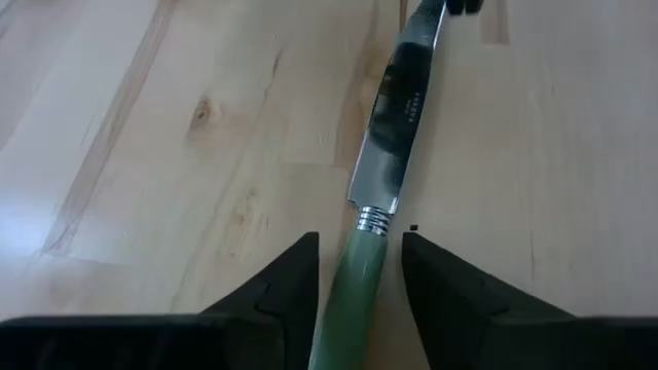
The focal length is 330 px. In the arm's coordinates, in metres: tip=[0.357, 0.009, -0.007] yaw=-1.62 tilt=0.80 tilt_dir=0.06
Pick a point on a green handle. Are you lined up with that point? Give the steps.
Green handle: at (341, 334)
Where the gripper would land if lowered straight down: (362, 246)
Gap right in the image ≈ -0.008 m
Gap up in the image ≈ -0.027 m
Image right, in the arm's axes = (cos(yaw), sin(yaw)) = (cos(-1.62), sin(-1.62)) = (-0.049, -0.999)
Image up, in the arm's axes = (-sin(yaw), cos(yaw)) = (0.999, -0.049)
Move = gap right * image right + gap up * image up = -0.008 * (-0.049, -0.999) + (-0.027) * (0.999, -0.049) = (-0.027, 0.009) m
Target = tip + move = (0.357, 0.009) + (-0.027, 0.009) = (0.330, 0.018) m
Length of the move = sqrt((-0.027)^2 + 0.009^2) = 0.028 m
Lined up (within 0.02 m)? 0.028 >= 0.02, so no
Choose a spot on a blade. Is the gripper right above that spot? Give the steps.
Blade: at (380, 169)
Where the gripper would land if lowered straight down: (362, 246)
Gap right in the image ≈ 0.008 m
Gap up in the image ≈ 0.025 m
Image right, in the arm's axes = (cos(yaw), sin(yaw)) = (cos(-1.62), sin(-1.62)) = (-0.049, -0.999)
Image up, in the arm's axes = (-sin(yaw), cos(yaw)) = (0.999, -0.049)
Move = gap right * image right + gap up * image up = 0.008 * (-0.049, -0.999) + 0.025 * (0.999, -0.049) = (0.025, -0.009) m
Target = tip + move = (0.357, 0.009) + (0.025, -0.009) = (0.382, 0.000) m
Length of the move = sqrt(0.025^2 + (-0.009)^2) = 0.027 m
Lined up (within 0.02 m)? 0.027 >= 0.02, so no
